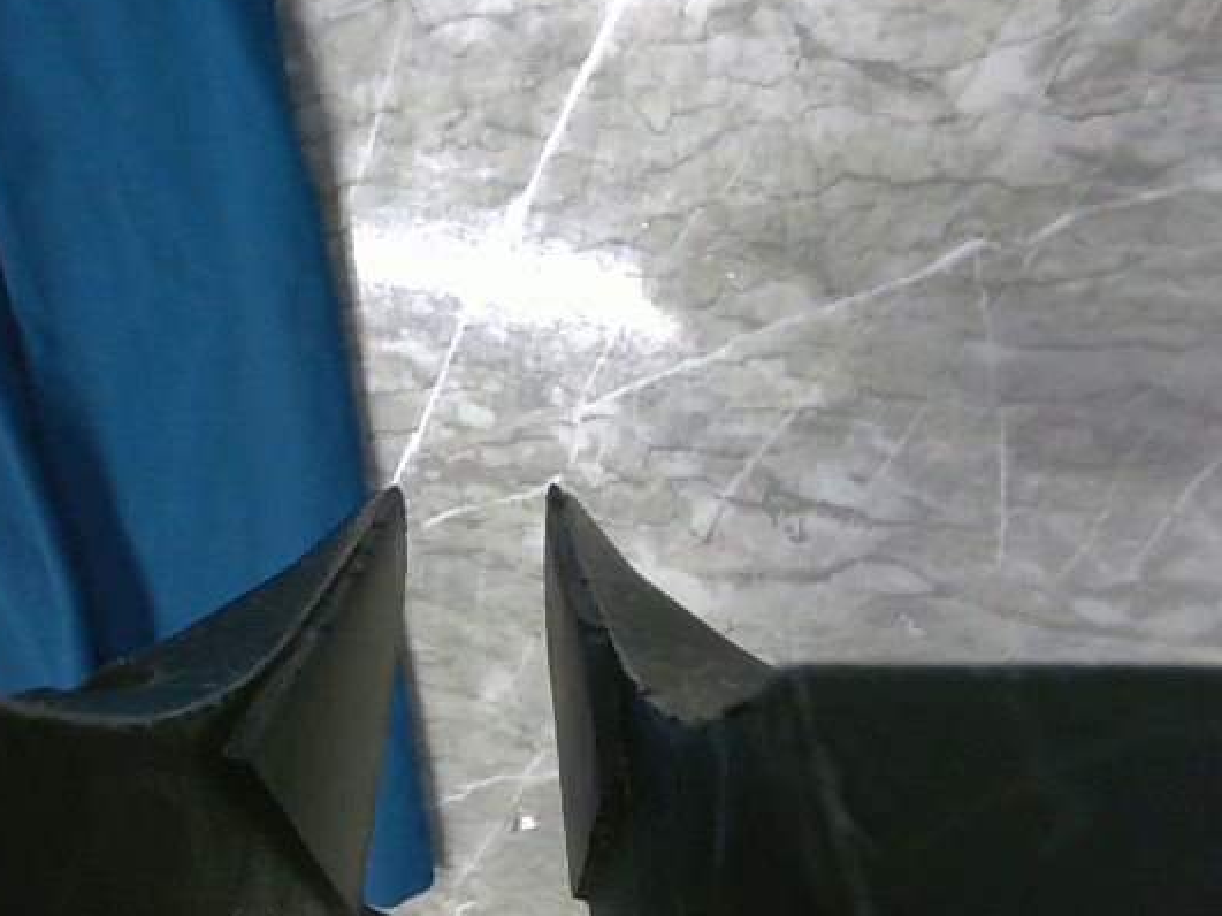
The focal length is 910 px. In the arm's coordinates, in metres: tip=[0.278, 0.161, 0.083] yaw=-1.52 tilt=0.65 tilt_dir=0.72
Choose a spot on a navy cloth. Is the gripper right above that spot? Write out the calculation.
Navy cloth: at (63, 201)
Going straight down, the gripper lands at: (616, 376)
Gap right in the picture: about -0.162 m
Gap up in the picture: about 0.030 m
Picture right, in the arm's axes = (cos(yaw), sin(yaw)) = (cos(-1.52), sin(-1.52)) = (0.051, -0.999)
Picture up, in the arm's axes = (-sin(yaw), cos(yaw)) = (0.999, 0.051)
Move = gap right * picture right + gap up * picture up = -0.162 * (0.051, -0.999) + 0.030 * (0.999, 0.051) = (0.022, 0.163) m
New position = tip + move = (0.278, 0.161) + (0.022, 0.163) = (0.300, 0.324) m
Length of the move = sqrt(0.022^2 + 0.163^2) = 0.164 m
Lined up (within 0.02 m)? 0.164 >= 0.02, so no
